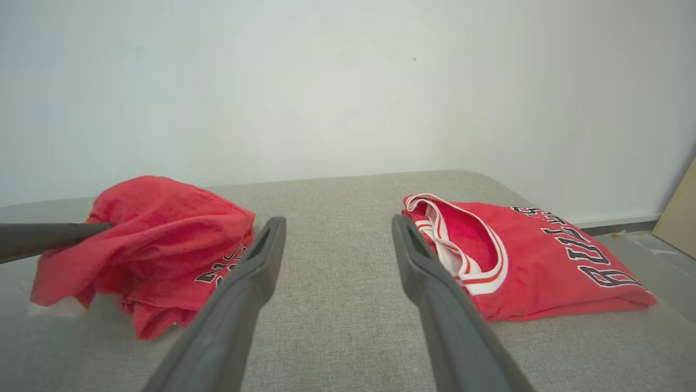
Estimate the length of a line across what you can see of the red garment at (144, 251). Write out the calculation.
Actual span ~ 12.2 cm
Opposite edges: (125, 310), (169, 179)
Span in the image = sqrt((169 - 125)**2 + (310 - 179)**2) = 138 px
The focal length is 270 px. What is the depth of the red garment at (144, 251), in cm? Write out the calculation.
Depth = focal length * actual span / span in the image = 270 * 12.2 / 138 = 23.9 cm
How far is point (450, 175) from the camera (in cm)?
51.2
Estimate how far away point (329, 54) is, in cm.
54.2
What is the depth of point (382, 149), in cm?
64.4
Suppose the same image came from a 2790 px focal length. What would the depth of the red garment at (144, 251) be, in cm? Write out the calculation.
Depth = focal length * actual span / span in the image = 2790 * 12.2 / 138 = 246.7 cm
